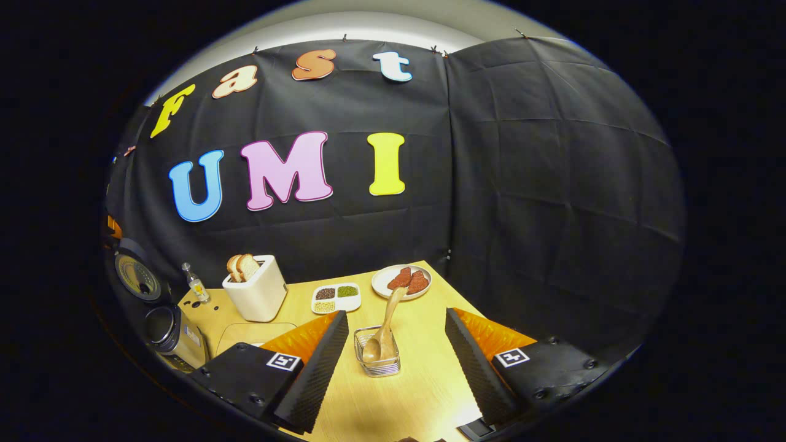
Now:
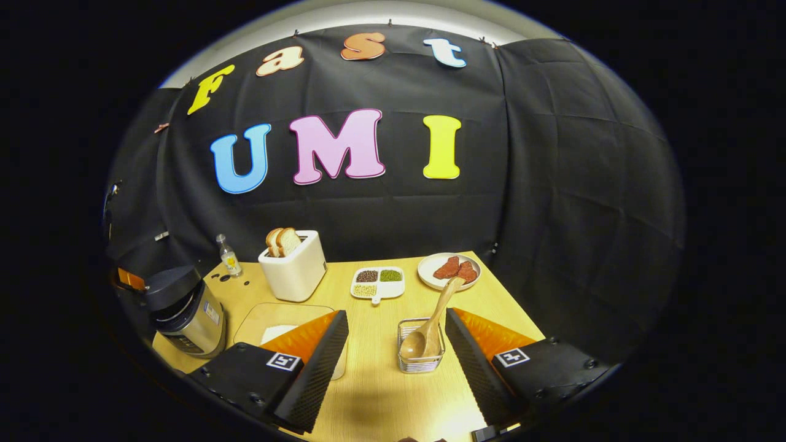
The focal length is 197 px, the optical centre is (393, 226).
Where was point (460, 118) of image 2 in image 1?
[404, 133]
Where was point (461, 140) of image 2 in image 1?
[405, 155]
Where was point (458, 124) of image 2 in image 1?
[401, 139]
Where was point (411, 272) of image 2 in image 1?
[365, 286]
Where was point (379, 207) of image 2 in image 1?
[329, 226]
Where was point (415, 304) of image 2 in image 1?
[372, 315]
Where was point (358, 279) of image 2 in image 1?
[318, 296]
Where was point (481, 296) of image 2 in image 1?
[434, 302]
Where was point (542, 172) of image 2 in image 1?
[486, 179]
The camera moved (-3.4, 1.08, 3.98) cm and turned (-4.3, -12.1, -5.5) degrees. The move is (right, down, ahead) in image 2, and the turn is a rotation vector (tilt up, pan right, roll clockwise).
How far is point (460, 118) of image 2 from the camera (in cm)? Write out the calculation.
In image 1: (404, 133)
Lens distortion: too large to triangulate
Depth by eye ~ 71.0 cm
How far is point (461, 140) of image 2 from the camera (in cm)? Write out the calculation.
In image 1: (405, 155)
Lens distortion: too large to triangulate
Depth by eye ~ 74.5 cm
